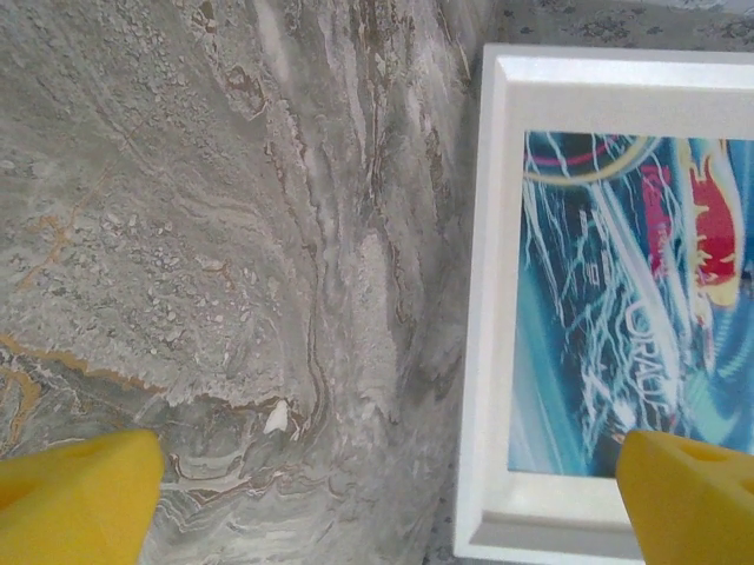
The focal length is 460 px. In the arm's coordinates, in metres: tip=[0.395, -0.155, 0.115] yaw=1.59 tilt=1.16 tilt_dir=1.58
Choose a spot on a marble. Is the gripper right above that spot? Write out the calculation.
Marble: pixel (237, 194)
Going straight down, the gripper lands at: (67, 345)
Offset right in the image ≈ 0.076 m
Offset up in the image ≈ 0.026 m
Image right, in the arm's axes = (cos(yaw), sin(yaw)) = (cos(1.59), sin(1.59)) = (-0.019, 1.000)
Image up, in the arm's axes = (-sin(yaw), cos(yaw)) = (-1.000, -0.019)
Move = offset right × image right + offset up × image up = 0.076 × (-0.019, 1.000) + 0.026 × (-1.000, -0.019) = (-0.027, 0.076) m
Goal = tip + move = (0.395, -0.155) + (-0.027, 0.076) = (0.368, -0.079) m
Length of the move = √((-0.027)² + 0.076²) = 0.081 m
Lined up (within 0.02 m)? 0.081 ≥ 0.02, so no
